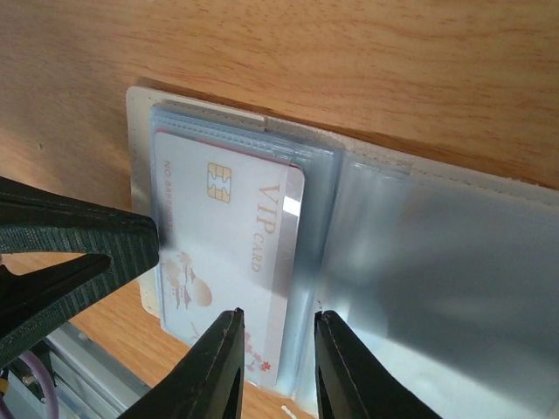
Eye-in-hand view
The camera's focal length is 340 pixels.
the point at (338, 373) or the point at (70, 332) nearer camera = The point at (338, 373).
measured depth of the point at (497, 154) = 74 millimeters.
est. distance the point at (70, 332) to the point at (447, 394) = 273 millimeters.
